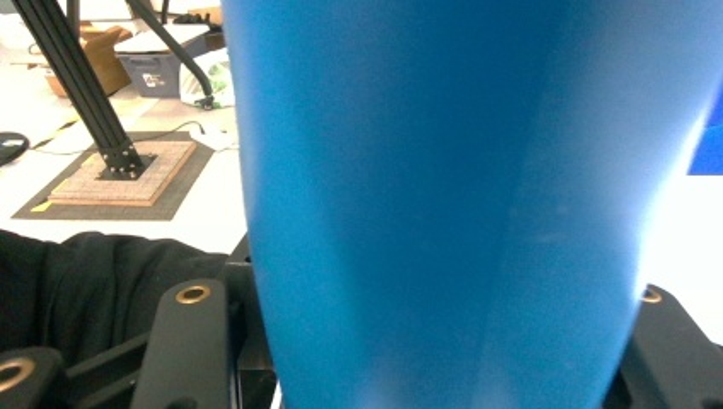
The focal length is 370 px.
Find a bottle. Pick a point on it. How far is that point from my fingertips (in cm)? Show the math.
Where the fingertips would meet: pixel (390, 232), depth ≈ 11.2 cm
Bottle: pixel (452, 196), depth ≈ 4.4 cm
Ahead = object depth - fingertip depth = 4.4 - 11.2 = -6.8 cm
Right of the fingertips ≈ 0.2 cm
Down from the fingertips ≈ -0.9 cm
Distance = √(ahead² + right² + down²) = √((-6.8)² + 0.2² + (-0.9)²) = 6.9 cm
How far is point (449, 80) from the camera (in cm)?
3.9
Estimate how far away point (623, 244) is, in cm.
5.0
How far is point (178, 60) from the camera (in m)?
2.00
